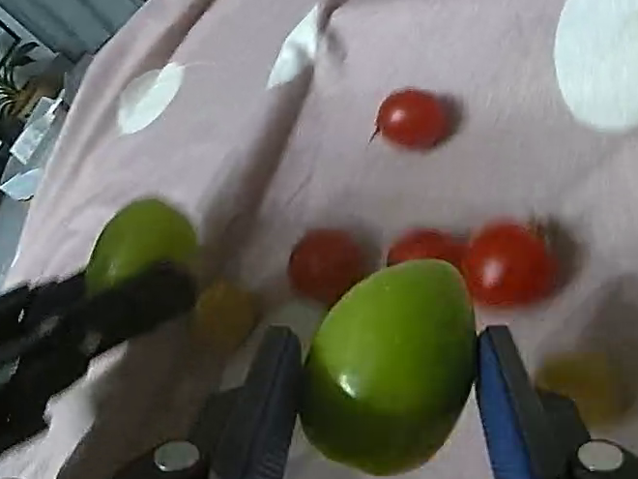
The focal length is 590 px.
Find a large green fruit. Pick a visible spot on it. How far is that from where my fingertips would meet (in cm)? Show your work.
Where the fingertips would meet: at (398, 359), depth ≈ 12.9 cm
Large green fruit: at (391, 359), depth ≈ 10.3 cm
Forward = object depth − fingertip depth = 10.3 − 12.9 = -2.6 cm
Right of the fingertips ≈ -0.1 cm
Down from the fingertips ≈ -0.8 cm
Total distance = √(forward² + right² + down²) = √((-2.6)² + (-0.1)² + (-0.8)²) = 2.7 cm
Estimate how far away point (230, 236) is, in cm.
27.4
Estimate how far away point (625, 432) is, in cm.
15.0
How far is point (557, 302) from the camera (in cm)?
18.7
